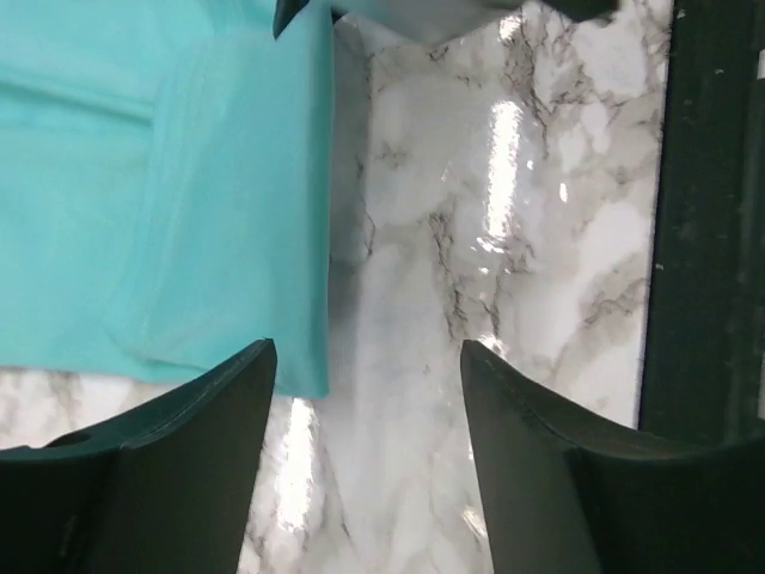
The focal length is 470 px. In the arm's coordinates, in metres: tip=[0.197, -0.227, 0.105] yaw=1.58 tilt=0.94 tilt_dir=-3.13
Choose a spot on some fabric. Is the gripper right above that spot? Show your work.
Fabric: pixel (165, 132)
Spot straight below the gripper: (373, 341)
Gap right in the image ≈ -0.101 m
Gap up in the image ≈ 0.103 m
Image right, in the arm's axes = (cos(yaw), sin(yaw)) = (cos(1.58), sin(1.58)) = (-0.009, 1.000)
Image up, in the arm's axes = (-sin(yaw), cos(yaw)) = (-1.000, -0.009)
Move = gap right × image right + gap up × image up = -0.101 × (-0.009, 1.000) + 0.103 × (-1.000, -0.009) = (-0.102, -0.102) m
Target = tip + move = (0.197, -0.227) + (-0.102, -0.102) = (0.095, -0.329) m
Distance to move = √((-0.102)² + (-0.102)²) = 0.144 m
Lined up (within 0.02 m)? 0.144 ≥ 0.02, so no
